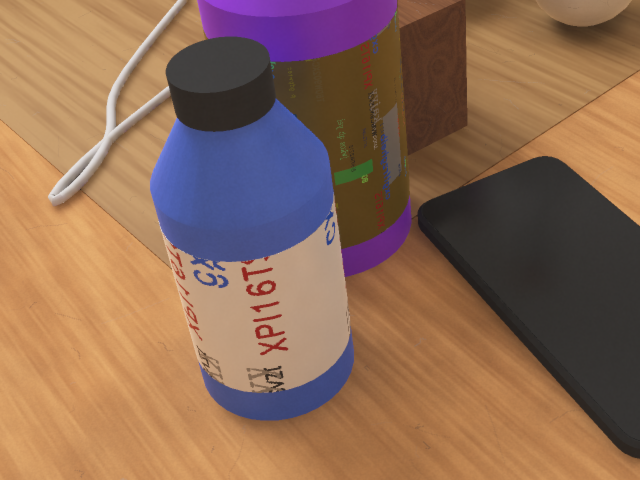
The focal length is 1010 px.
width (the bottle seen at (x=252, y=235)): 2.1 inches.
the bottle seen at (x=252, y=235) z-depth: 11.6 inches.
